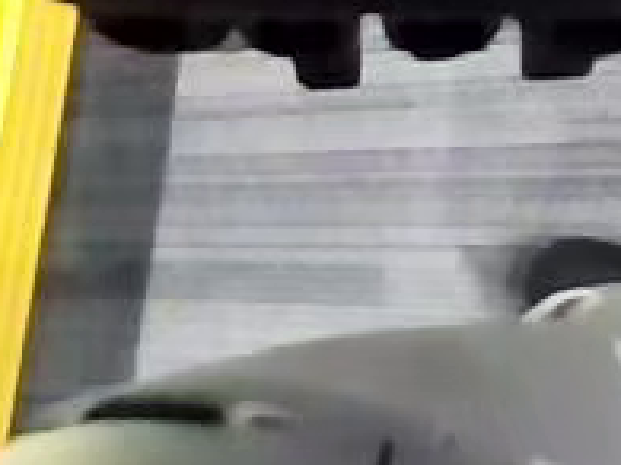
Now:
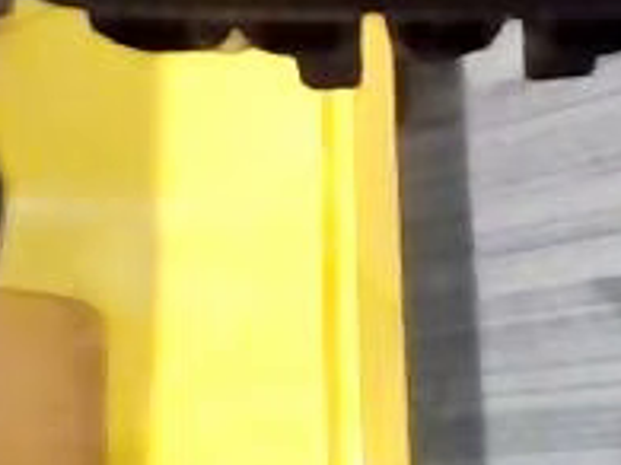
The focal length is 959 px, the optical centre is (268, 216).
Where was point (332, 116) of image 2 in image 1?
out of view
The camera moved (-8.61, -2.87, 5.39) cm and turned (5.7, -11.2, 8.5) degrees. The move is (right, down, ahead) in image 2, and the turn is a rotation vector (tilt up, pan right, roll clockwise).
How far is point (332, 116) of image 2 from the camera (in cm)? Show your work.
In image 1: out of view, so can't triangulate
Estimated depth ≈ 58.8 cm
